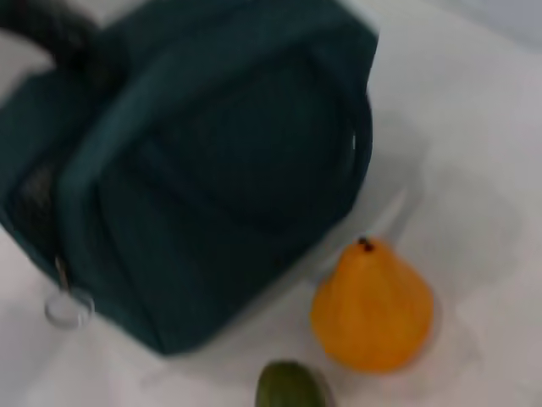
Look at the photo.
How much distance lies between the point at (x=92, y=350) and the bag at (x=212, y=152), point to point?
1: 13 inches
2: 8 inches
2
How far apart, point to point, are the point at (x=447, y=299) and the point at (x=290, y=168)?
1: 6 inches
2: 8 inches
1
Of the bag at (x=212, y=152) and the point at (x=92, y=350), which lies nearer to the camera?
1: the bag at (x=212, y=152)
2: the point at (x=92, y=350)
1
